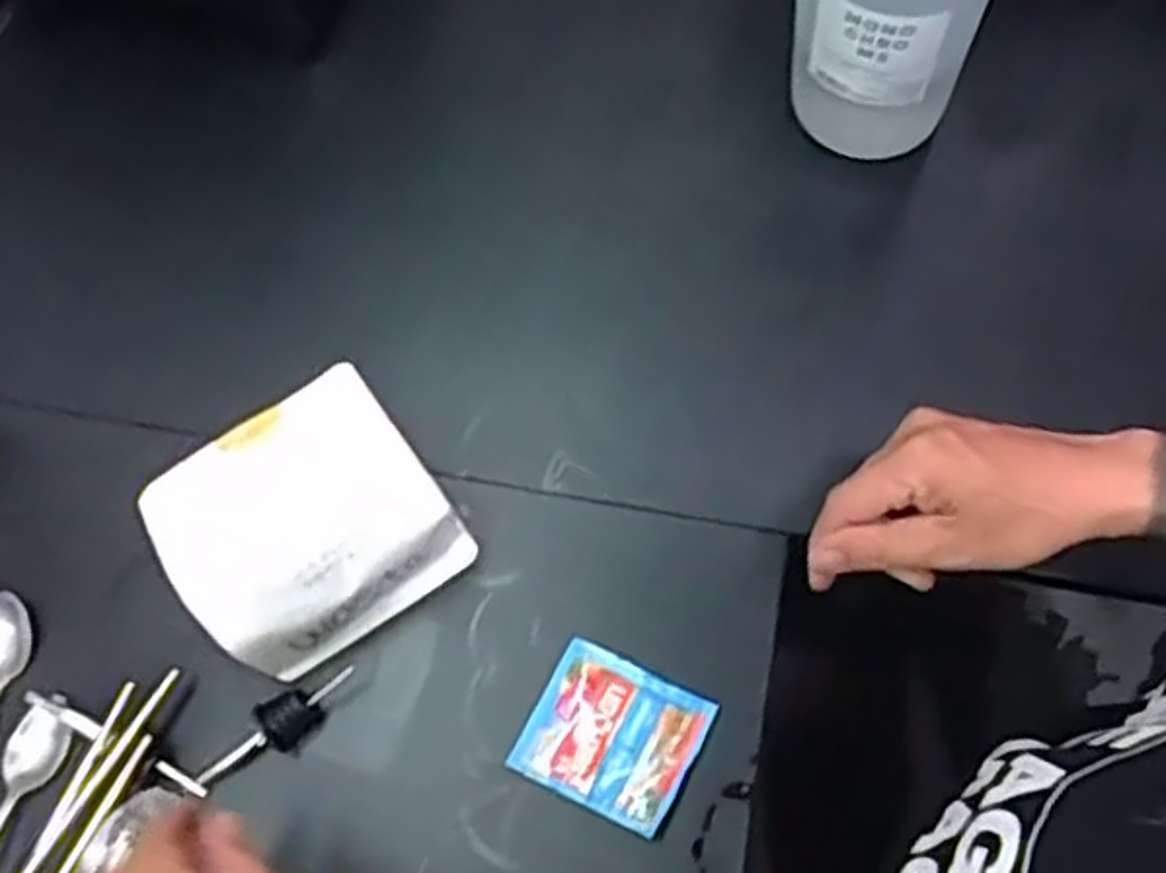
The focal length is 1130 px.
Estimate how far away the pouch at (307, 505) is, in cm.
61.8
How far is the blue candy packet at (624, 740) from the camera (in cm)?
60.9
